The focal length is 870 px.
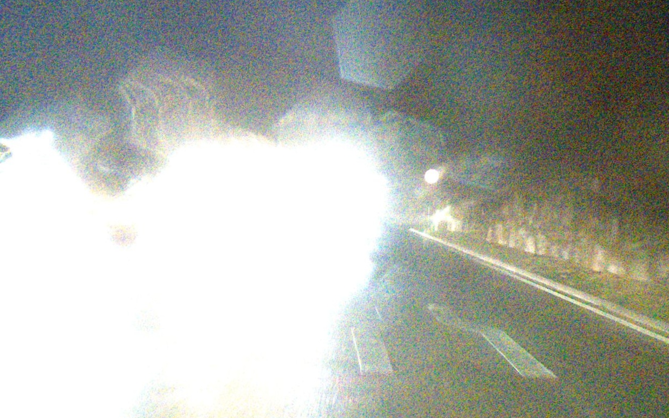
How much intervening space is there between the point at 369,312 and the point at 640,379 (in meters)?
4.75

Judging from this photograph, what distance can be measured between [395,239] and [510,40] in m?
10.1

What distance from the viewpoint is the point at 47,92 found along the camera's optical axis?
46.3 metres

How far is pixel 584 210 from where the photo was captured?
17989 millimetres

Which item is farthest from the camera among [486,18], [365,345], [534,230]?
[486,18]

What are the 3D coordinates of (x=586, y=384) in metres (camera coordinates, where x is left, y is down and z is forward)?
(-2.17, 1.45, 7.47)

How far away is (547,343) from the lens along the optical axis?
941 cm

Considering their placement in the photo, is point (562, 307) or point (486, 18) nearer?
point (562, 307)

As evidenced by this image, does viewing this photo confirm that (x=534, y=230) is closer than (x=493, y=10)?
Yes

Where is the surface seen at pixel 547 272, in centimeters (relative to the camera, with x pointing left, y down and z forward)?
(-420, 119, 1706)

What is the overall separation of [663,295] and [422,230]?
91.3 feet

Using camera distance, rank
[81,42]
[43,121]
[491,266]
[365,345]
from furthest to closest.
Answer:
[43,121]
[81,42]
[491,266]
[365,345]

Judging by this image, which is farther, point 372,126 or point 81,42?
point 81,42

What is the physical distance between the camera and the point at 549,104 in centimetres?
3433

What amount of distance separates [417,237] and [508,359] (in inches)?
1251

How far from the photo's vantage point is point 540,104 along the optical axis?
112 ft

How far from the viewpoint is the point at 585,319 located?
11635mm

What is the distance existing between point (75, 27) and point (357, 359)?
4141 centimetres

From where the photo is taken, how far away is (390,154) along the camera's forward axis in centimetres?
4039

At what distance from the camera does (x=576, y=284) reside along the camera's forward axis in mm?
14875

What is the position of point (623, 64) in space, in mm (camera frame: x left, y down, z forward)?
(-9112, -4366, 27129)

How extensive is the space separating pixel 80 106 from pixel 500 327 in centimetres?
3904

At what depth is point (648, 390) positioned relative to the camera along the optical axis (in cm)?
717
